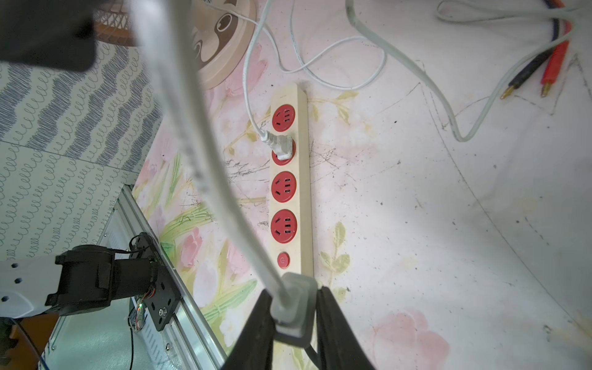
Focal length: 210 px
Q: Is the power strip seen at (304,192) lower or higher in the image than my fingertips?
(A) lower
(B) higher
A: B
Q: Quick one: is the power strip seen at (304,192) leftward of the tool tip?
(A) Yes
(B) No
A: B
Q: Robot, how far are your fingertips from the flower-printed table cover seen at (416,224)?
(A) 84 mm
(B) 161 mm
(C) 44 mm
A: B
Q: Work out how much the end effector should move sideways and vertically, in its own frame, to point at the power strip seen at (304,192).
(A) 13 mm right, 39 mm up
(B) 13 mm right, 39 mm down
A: B
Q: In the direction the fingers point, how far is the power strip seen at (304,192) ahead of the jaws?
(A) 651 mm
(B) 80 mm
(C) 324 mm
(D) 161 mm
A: D
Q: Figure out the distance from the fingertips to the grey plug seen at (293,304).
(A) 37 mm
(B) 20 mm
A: B
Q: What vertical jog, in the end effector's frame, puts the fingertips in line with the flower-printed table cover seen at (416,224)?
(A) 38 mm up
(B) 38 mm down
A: B
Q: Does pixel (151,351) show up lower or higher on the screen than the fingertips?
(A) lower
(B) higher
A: A
